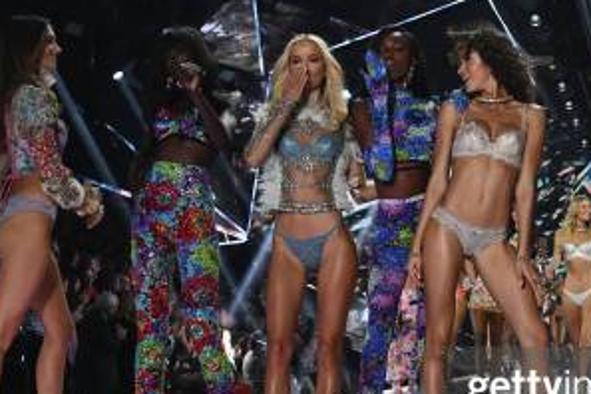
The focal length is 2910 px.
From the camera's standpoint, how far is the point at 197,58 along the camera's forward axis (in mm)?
9073

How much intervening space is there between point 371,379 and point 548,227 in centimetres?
2535

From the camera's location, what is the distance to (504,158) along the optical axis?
9.06 metres

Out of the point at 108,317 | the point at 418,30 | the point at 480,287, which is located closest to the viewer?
the point at 108,317

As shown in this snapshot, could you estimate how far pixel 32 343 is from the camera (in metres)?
11.8

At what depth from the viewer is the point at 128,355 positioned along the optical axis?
56.2ft

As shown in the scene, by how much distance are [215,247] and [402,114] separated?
75 cm

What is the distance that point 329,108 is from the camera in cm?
941

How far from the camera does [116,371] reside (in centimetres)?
1554

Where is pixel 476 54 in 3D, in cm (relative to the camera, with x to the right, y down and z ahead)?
(57, -45, 915)

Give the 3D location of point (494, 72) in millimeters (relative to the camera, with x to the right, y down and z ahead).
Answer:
(626, -391, 9162)

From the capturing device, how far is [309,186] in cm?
936

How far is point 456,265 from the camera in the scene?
906cm

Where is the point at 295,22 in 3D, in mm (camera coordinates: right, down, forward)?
(0, -1608, 26942)

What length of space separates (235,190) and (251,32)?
3580 mm

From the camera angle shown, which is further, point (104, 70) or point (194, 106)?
point (104, 70)

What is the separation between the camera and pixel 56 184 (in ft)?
30.8

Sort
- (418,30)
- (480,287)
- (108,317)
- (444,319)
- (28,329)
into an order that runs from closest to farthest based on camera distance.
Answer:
1. (444,319)
2. (28,329)
3. (108,317)
4. (480,287)
5. (418,30)

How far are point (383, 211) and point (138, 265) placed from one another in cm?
87

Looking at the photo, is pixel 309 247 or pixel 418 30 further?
pixel 418 30

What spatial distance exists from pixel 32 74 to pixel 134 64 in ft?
51.3

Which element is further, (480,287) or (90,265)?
(480,287)

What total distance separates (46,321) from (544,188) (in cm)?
2349
